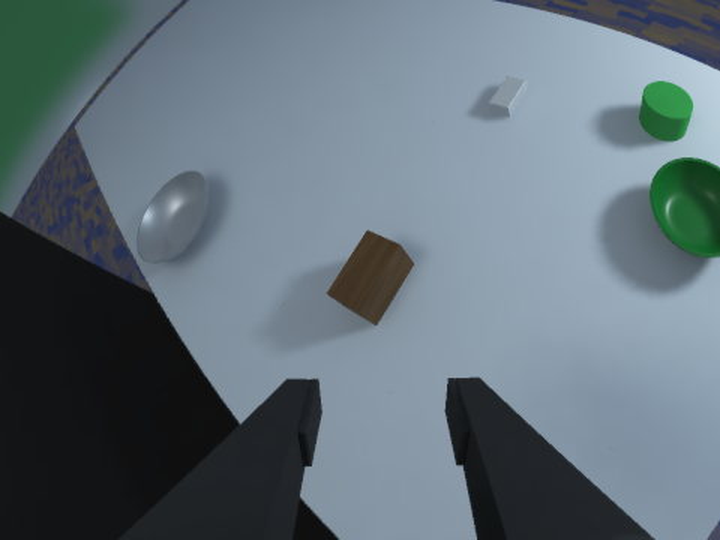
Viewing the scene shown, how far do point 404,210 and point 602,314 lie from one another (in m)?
0.176

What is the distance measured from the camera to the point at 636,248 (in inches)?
9.35

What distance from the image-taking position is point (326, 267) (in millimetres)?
341

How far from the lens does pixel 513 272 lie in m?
0.272

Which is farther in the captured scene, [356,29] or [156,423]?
[156,423]

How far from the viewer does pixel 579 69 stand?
313 millimetres

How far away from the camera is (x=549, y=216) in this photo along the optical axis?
0.903ft

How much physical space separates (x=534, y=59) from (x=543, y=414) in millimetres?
329

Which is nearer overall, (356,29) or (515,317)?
(515,317)

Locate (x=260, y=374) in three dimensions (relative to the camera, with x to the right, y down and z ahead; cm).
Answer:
(-8.5, 8.7, 32.7)

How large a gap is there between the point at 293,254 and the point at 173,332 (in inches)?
43.74

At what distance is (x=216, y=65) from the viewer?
61.6cm

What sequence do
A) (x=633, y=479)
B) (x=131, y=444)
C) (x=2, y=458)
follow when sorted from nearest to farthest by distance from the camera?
(x=633, y=479) → (x=2, y=458) → (x=131, y=444)

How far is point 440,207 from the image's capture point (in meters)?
0.317

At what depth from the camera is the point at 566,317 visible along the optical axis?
0.799ft

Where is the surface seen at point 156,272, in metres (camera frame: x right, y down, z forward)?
(-0.244, 0.003, 0.444)

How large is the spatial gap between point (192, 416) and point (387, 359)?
0.817 metres
